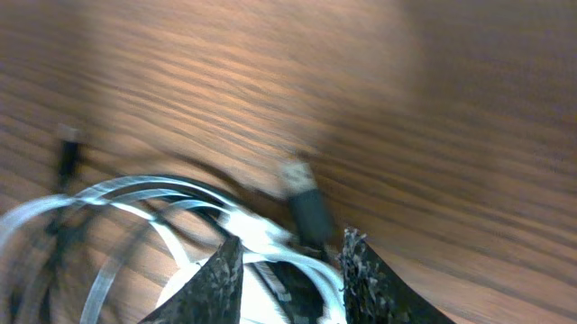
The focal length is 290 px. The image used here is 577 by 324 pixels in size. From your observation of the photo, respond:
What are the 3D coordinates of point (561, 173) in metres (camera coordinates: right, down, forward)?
(0.109, 0.005, 0.115)

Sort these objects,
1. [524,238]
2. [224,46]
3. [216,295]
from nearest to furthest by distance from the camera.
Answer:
[216,295]
[524,238]
[224,46]

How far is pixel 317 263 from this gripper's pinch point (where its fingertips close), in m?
0.036

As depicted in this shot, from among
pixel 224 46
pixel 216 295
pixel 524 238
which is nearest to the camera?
pixel 216 295

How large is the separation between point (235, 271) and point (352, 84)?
0.093m

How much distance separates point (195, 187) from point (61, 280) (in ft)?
0.299

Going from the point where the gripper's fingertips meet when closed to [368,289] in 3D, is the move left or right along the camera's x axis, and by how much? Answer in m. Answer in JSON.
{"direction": "right", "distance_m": 0.020}

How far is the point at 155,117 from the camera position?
0.490ft

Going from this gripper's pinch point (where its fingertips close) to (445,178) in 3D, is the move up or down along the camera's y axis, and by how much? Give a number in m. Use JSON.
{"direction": "up", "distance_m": 0.027}

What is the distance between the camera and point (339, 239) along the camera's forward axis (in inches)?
5.06

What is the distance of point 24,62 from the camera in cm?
16.7

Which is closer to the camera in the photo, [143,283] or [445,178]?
[445,178]

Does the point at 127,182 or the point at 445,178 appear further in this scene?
the point at 127,182

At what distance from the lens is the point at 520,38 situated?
0.120 meters

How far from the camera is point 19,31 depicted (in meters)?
0.170

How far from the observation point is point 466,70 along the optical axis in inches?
4.86

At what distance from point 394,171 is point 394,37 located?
0.060 metres

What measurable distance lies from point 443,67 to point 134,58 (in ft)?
0.496

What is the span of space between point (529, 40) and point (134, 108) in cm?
18.4

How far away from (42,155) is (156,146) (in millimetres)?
71

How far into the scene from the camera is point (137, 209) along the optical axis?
0.486 feet

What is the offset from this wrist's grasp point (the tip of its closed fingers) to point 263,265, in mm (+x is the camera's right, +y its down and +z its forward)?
(-10, 13, 37)

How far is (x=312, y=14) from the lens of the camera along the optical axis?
137mm

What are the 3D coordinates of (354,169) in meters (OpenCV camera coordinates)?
(0.031, 0.004, 0.130)

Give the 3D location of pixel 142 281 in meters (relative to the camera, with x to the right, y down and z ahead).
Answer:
(-0.072, 0.060, 0.145)

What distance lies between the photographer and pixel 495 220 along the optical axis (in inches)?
4.65
